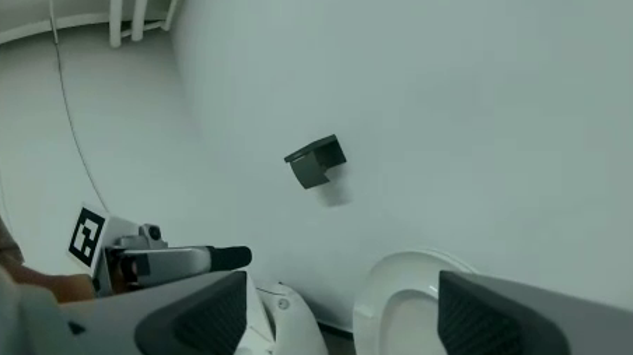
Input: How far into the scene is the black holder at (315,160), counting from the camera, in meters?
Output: 0.628m
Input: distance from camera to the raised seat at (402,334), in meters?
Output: 0.373m
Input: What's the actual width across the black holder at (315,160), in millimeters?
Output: 176mm
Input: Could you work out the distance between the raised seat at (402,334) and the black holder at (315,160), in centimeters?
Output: 50.3cm
